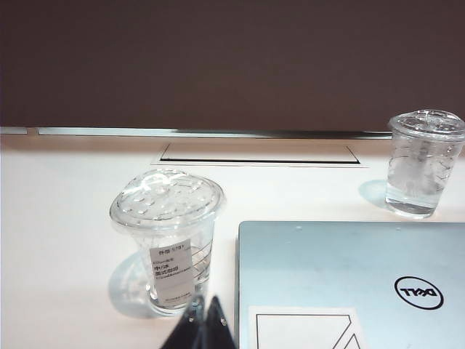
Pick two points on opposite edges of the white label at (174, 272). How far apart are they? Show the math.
True size ≈ 3.2 cm
Opposite edges: (153, 276), (192, 270)
Size in pixels = sqrt((192 - 153)^2 + (276 - 270)^2) = 39 px
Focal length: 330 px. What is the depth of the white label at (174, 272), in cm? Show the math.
Distance from the camera = focal length * true size / size in pixels = 330 * 3.2 / 39 = 27.1 cm
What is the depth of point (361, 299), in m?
0.296
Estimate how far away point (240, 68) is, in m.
0.670
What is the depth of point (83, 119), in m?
0.732
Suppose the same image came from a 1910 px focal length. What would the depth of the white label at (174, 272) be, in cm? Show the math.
Distance from the camera = focal length * true size / size in pixels = 1910 * 3.2 / 39 = 156.7 cm
